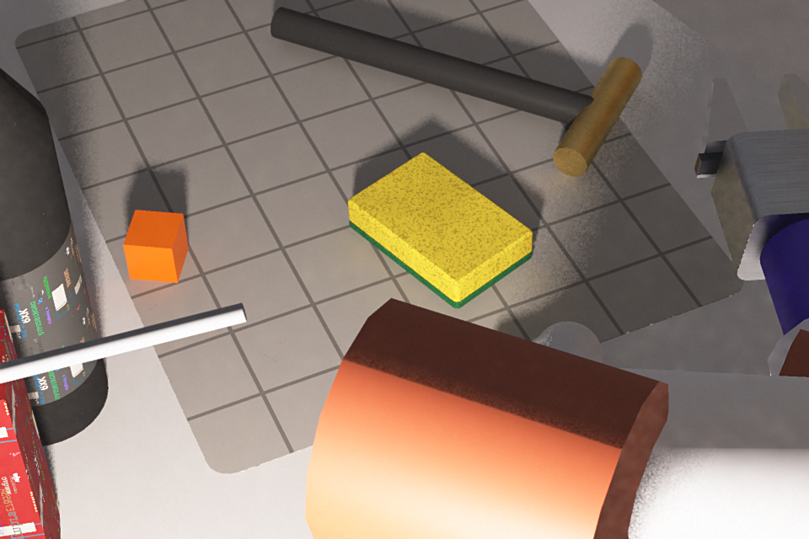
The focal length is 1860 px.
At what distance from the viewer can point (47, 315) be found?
1.116 meters

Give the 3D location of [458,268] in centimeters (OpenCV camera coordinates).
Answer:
(3.6, -0.1, 125.2)

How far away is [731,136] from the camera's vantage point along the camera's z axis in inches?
40.15

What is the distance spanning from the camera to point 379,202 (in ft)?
4.258

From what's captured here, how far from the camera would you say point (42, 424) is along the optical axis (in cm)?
117.8

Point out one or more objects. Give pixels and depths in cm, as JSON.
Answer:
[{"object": "sponge", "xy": [440, 230], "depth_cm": 127.7}, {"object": "cube", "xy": [156, 246], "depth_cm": 126.5}]

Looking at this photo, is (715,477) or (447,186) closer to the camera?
(715,477)

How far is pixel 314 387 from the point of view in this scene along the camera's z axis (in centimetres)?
121.8

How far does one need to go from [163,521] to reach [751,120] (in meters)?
0.542

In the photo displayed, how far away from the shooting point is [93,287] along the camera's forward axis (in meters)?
1.288

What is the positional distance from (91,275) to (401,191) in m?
0.224

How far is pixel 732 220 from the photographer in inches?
40.20

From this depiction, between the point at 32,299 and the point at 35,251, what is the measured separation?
1.42 inches

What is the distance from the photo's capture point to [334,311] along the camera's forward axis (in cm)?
126.4

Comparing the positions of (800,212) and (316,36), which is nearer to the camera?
(800,212)

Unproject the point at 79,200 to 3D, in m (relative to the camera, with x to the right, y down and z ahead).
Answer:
(-0.236, -0.050, 1.348)

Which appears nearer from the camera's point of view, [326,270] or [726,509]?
[726,509]

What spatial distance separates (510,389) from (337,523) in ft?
0.287
